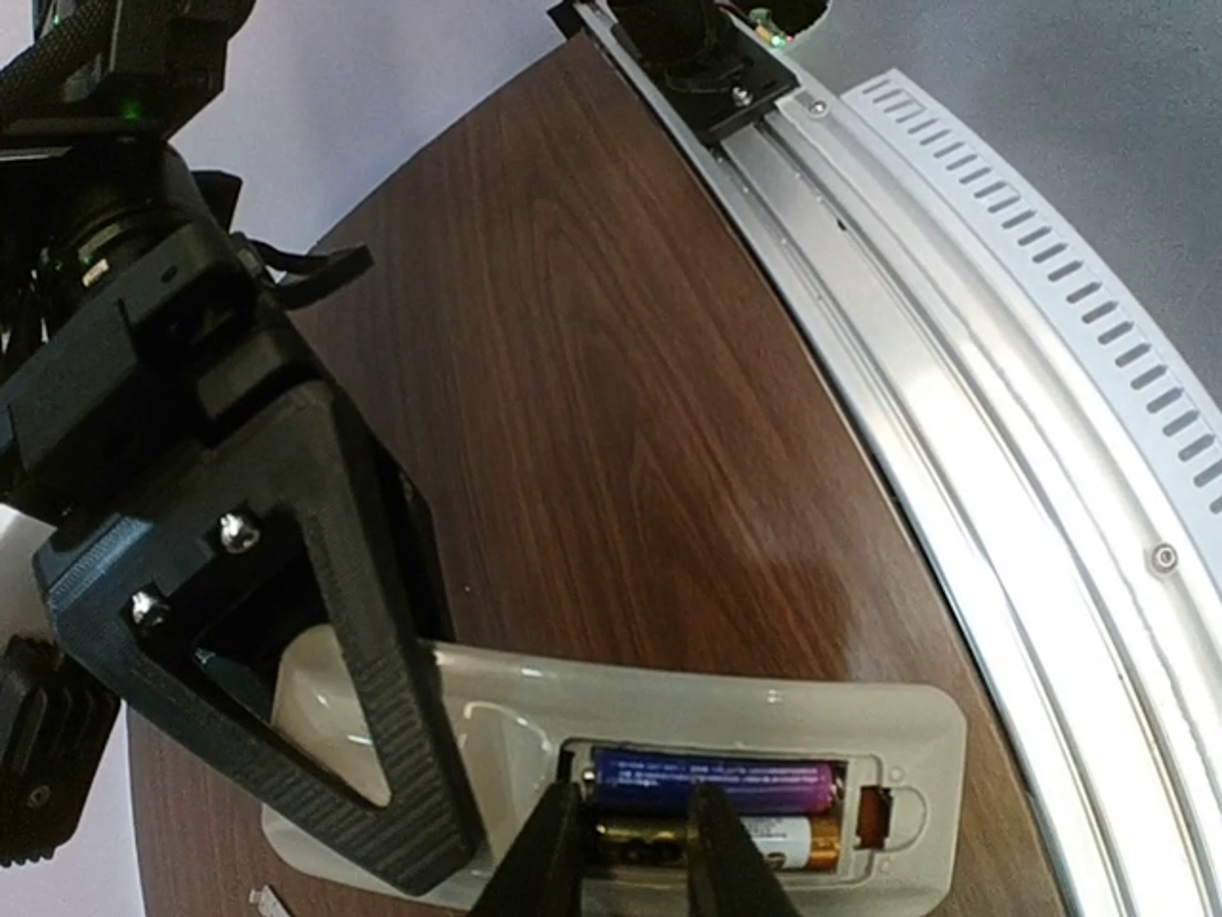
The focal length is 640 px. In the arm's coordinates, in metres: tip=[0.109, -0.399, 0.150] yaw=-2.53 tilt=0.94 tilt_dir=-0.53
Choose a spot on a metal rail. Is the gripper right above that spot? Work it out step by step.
Metal rail: pixel (993, 383)
Spot straight below the gripper: (638, 810)
Gap right in the picture ≈ 0.081 m
Gap up in the picture ≈ 0.131 m
Picture right, in the arm's axes = (cos(yaw), sin(yaw)) = (cos(-2.53), sin(-2.53)) = (-0.819, -0.574)
Picture up, in the arm's axes = (-sin(yaw), cos(yaw)) = (0.574, -0.819)
Move = gap right × picture right + gap up × picture up = 0.081 × (-0.819, -0.574) + 0.131 × (0.574, -0.819) = (0.009, -0.154) m
New position = tip + move = (0.109, -0.399) + (0.009, -0.154) = (0.118, -0.553) m
Distance to move = √(0.009² + (-0.154)²) = 0.154 m
Lined up (within 0.02 m)? 0.154 ≥ 0.02, so no
